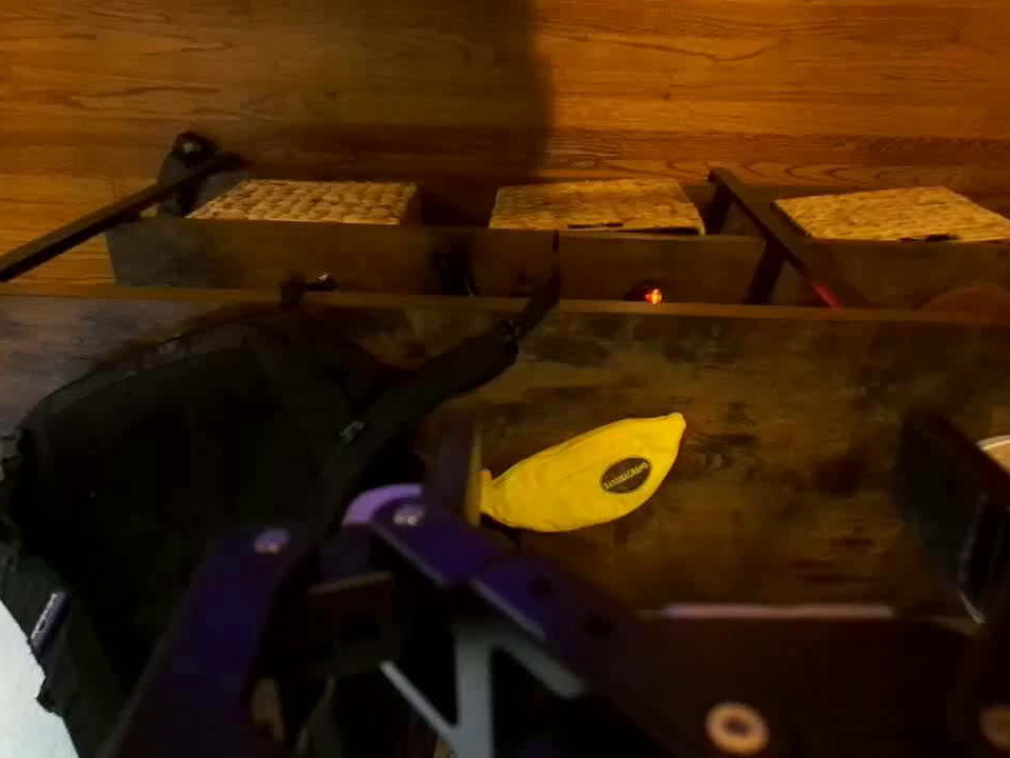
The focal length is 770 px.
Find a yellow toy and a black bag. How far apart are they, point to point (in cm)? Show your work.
Yellow toy: pixel (563, 489), depth: about 72.7 cm
Black bag: pixel (185, 453), depth: about 66.9 cm
Difference across the image: about 33.0 cm
Depth difference = 72.7 - 66.9 = 5.8 cm
Distance = sqrt(difference across the image^2 + depth difference^2) = sqrt(33.0^2 + 5.8^2) = 33.5 cm
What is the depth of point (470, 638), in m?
0.096
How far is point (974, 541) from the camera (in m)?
0.132
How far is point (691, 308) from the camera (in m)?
0.709
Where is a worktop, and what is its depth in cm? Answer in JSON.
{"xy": [794, 385], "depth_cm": 73.4}
